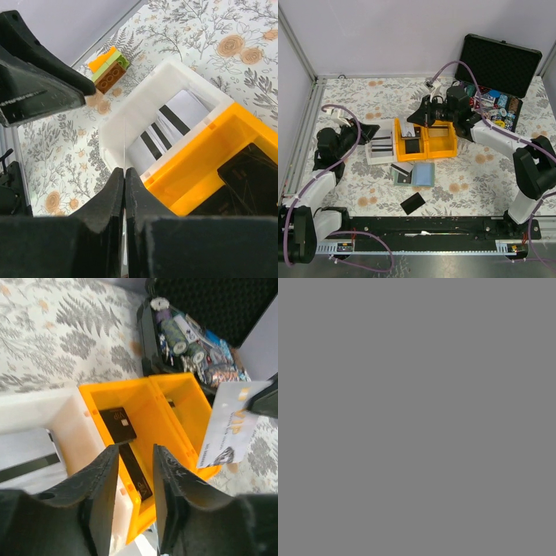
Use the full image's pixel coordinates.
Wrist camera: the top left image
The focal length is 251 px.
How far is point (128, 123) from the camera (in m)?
0.375
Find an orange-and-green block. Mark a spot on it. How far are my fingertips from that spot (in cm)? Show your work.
Where the fingertips would meet: at (124, 172), depth ≈ 14.9 cm
Orange-and-green block: at (111, 65), depth ≈ 47.2 cm
Ahead = object depth - fingertip depth = 47.2 - 14.9 = 32.3 cm
Right of the fingertips ≈ -2.8 cm
Down from the fingertips ≈ -16.3 cm
Distance = sqrt(ahead^2 + right^2 + down^2) = sqrt(32.3^2 + (-2.8)^2 + (-16.3)^2) = 36.3 cm
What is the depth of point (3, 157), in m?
0.564
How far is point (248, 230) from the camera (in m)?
0.032
